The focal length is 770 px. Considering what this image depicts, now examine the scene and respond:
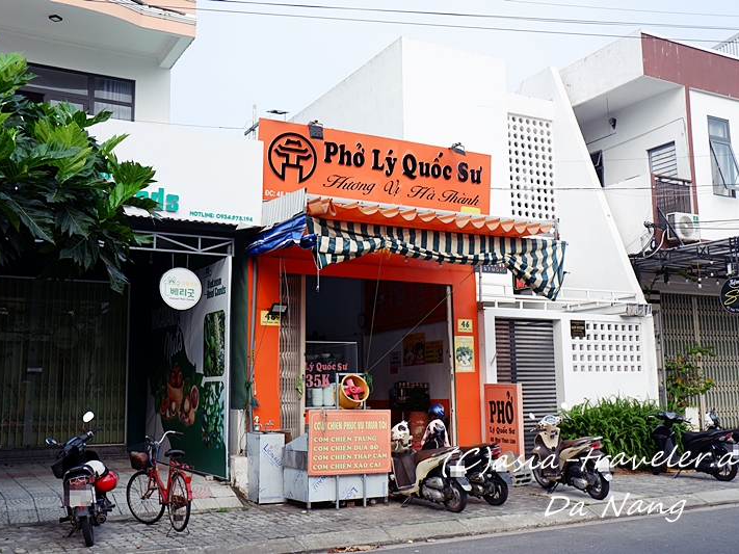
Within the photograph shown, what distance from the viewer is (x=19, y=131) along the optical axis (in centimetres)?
796

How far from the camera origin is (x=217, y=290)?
10.9m

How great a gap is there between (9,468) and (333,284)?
682 centimetres

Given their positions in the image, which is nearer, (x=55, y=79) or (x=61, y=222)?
(x=61, y=222)

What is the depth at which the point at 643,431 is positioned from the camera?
42.6 feet

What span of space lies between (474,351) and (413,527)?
4.90m

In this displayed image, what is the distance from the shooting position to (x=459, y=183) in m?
13.4

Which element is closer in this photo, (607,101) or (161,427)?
(161,427)

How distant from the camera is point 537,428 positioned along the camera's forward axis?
41.2ft

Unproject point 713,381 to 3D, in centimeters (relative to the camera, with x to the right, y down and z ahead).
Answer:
(775, 237, 1709)

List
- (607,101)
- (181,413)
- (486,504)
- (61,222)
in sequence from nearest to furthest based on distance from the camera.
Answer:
(61,222), (486,504), (181,413), (607,101)

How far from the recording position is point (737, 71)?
18780mm

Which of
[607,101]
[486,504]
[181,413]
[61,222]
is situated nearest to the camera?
[61,222]

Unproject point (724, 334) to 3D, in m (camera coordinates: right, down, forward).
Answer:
(9.13, 1.47, 19.47)

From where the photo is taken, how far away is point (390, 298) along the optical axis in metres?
14.6

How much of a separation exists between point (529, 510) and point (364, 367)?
675cm

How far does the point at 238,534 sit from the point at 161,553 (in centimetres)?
102

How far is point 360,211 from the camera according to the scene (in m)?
9.65

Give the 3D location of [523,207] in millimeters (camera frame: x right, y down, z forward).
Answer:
(3377, -1528, 16729)

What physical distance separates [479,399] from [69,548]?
720 centimetres

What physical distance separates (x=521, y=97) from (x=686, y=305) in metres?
6.71

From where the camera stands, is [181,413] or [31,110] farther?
[181,413]

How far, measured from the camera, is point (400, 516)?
29.8 feet
